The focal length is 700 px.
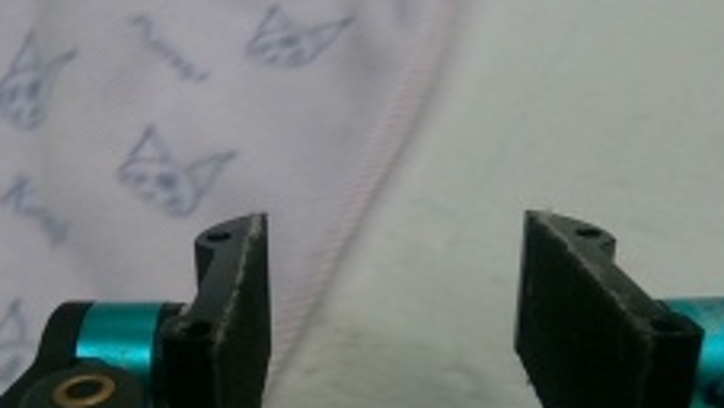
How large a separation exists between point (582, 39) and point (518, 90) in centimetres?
2.5

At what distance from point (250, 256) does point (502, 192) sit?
8.1 centimetres

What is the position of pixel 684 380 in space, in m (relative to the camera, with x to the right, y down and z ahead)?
(0.031, 0.017, 0.068)

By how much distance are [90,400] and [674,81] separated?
0.154 metres

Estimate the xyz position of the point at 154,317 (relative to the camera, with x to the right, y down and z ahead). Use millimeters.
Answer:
(-24, 13, 78)

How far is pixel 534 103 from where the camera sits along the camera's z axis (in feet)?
0.564

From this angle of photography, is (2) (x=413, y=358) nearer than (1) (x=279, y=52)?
Yes

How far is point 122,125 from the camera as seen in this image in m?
0.159

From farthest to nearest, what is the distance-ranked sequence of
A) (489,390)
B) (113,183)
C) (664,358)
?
(113,183) > (489,390) > (664,358)

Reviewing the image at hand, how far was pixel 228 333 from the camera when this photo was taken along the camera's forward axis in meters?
0.072

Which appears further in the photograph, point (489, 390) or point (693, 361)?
point (489, 390)

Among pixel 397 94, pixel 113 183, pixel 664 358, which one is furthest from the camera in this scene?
pixel 397 94

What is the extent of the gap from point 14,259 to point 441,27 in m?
0.124

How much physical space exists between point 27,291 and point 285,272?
0.170ft

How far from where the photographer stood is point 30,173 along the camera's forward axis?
0.151 m

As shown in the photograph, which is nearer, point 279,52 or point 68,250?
point 68,250

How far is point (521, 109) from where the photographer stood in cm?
17.1

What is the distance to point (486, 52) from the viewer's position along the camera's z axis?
18.6 cm

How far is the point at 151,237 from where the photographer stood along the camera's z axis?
140 mm

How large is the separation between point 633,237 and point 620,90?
44 mm

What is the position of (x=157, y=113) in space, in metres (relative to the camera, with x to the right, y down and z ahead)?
(-0.048, -0.021, 0.162)

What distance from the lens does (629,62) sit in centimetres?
17.7

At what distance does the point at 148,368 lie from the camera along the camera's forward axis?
74mm
